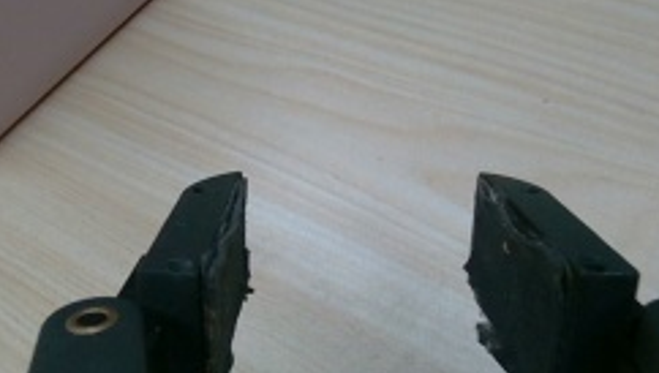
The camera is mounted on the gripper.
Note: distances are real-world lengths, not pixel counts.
Checking: how far is the point at <428, 360> from the point at <265, 93>?
11.2 centimeters
Give the depth of the point at <428, 360> relative to the camera.
15.7 centimeters
What's the as-the-crow-flies distance from the point at <300, 88> to the point at <336, 221>?
6.0 centimeters
Of the point at <50, 61> and the point at <336, 221>, which lies nearer to the camera?
the point at <336, 221>
Please tell me the depth of the point at <265, 93> as seen from the camera.
21.8 centimeters
